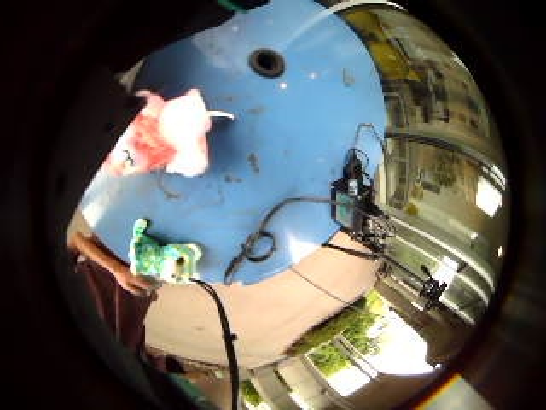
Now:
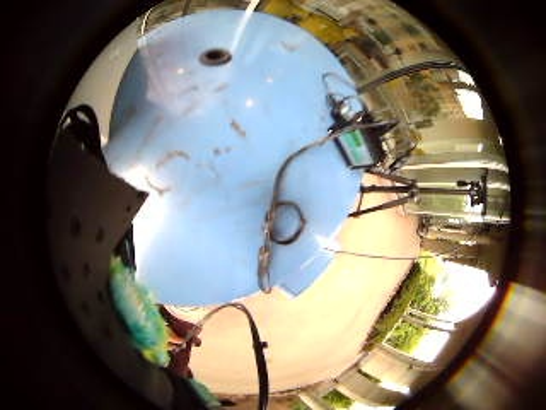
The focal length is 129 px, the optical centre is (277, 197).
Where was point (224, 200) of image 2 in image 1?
[220, 218]
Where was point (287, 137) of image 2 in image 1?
[293, 182]
